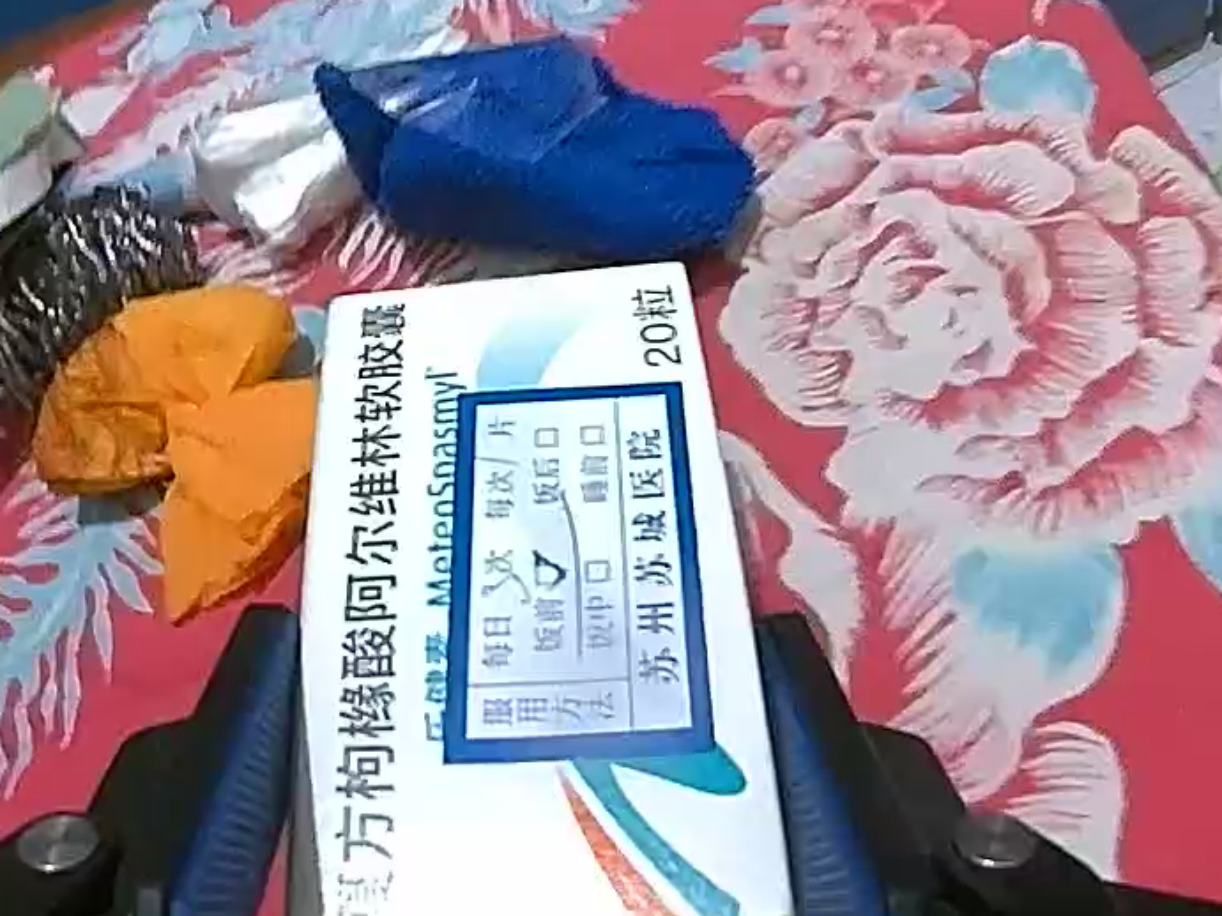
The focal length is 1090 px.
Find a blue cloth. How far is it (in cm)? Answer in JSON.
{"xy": [494, 145], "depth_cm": 21.0}
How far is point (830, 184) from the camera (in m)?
0.22
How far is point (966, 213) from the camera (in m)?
0.21
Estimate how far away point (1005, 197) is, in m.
0.21
